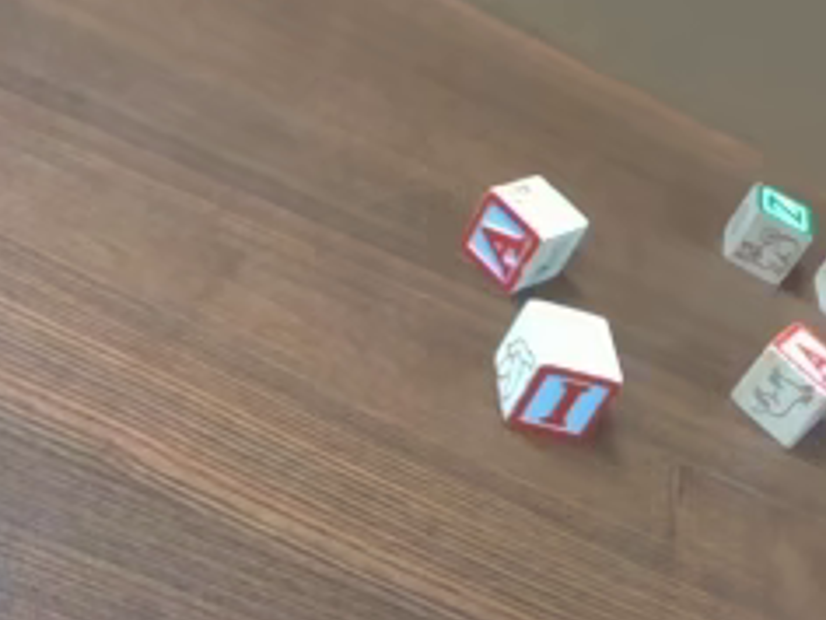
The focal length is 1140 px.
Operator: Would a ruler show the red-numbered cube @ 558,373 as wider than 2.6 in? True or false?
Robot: False.
